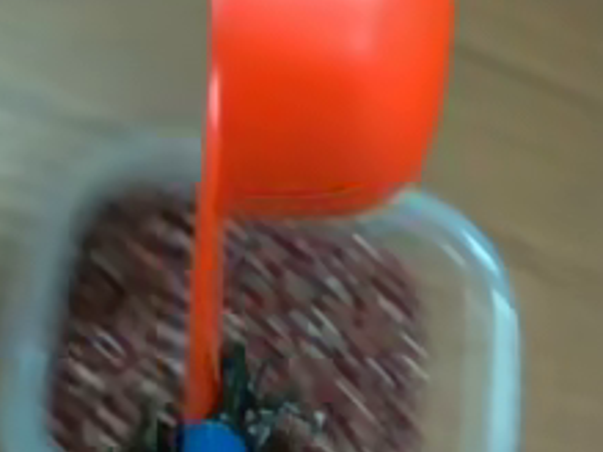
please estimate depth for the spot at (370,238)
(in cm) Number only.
31.3

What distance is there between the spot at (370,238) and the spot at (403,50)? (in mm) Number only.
214

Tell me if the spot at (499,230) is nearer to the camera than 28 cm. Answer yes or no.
No

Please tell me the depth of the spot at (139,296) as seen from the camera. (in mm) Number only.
273

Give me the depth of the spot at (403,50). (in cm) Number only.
10.0

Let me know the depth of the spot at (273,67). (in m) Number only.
0.100

